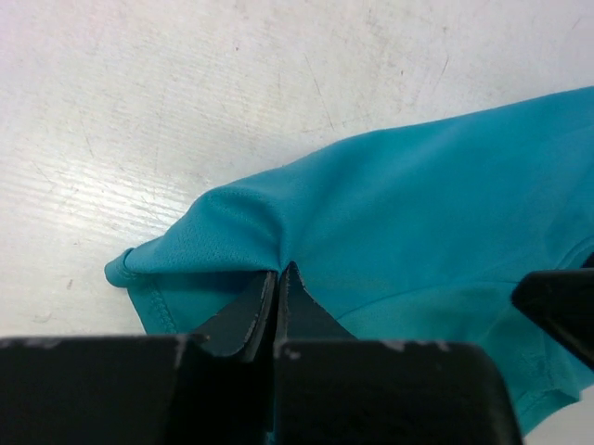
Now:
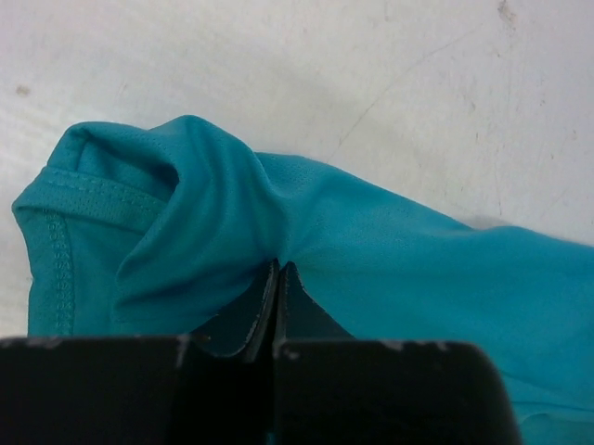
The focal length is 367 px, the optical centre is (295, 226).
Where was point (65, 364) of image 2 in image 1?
on the gripper
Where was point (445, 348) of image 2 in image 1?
on the gripper
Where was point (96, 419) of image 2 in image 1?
on the gripper
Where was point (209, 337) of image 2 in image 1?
on the gripper
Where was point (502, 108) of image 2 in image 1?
out of view
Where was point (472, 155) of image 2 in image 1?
out of view
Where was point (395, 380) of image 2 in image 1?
on the gripper
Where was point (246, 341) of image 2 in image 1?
on the gripper
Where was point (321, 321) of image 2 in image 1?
on the gripper
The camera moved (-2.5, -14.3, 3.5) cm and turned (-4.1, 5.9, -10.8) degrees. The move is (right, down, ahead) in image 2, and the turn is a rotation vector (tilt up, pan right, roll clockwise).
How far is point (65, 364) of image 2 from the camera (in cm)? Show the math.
Match in image 1: it moves with the camera, so can't triangulate
Depth by eye ≈ 3.1 cm
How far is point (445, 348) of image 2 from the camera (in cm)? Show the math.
Match in image 1: it moves with the camera, so can't triangulate
Depth by eye ≈ 3.2 cm
